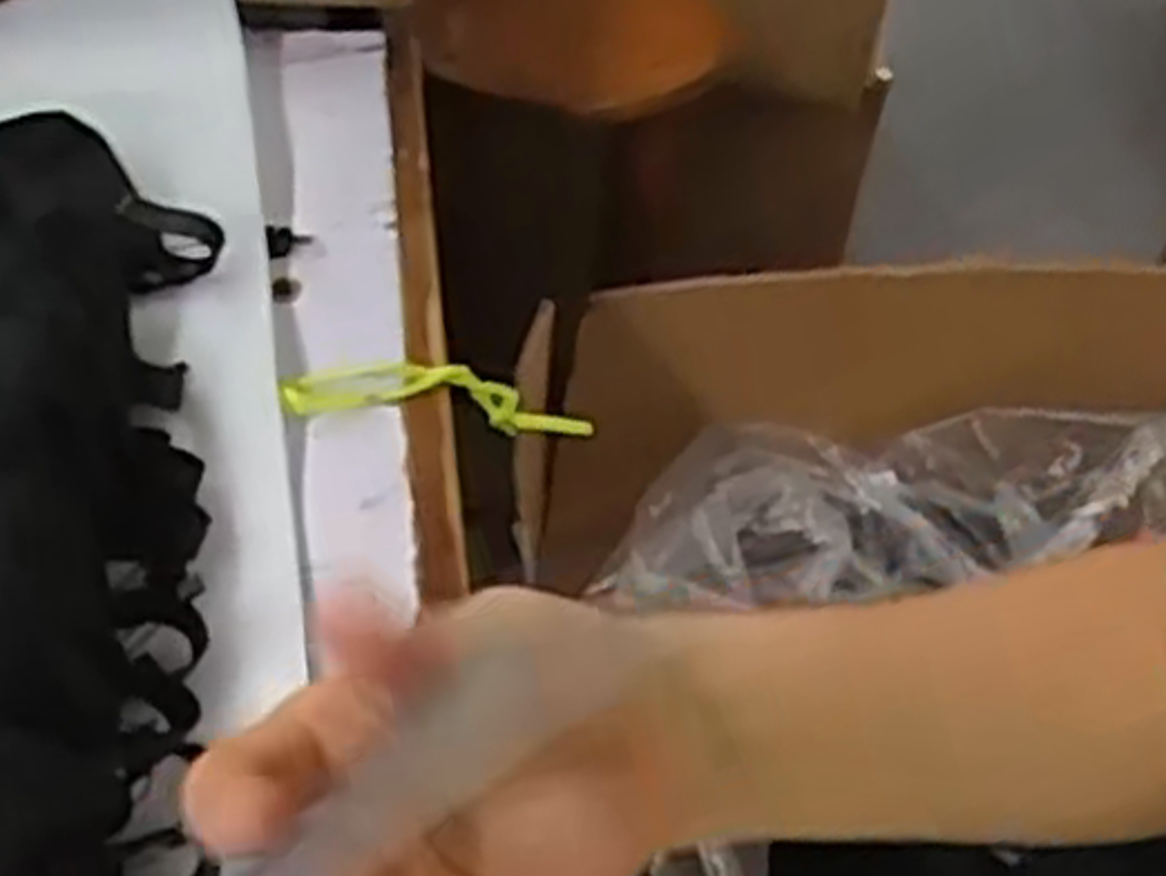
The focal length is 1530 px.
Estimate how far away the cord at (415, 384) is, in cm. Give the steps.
Edge pixels: (280, 395), (591, 423)
Physical span ≈ 13.5 cm
Span in the image = √((591 − 280)² + (423 − 395)²) = 312 px
Distance from the camera = focal length × physical span / span in the image = 1530 × 13.5 / 312 = 66.2 cm
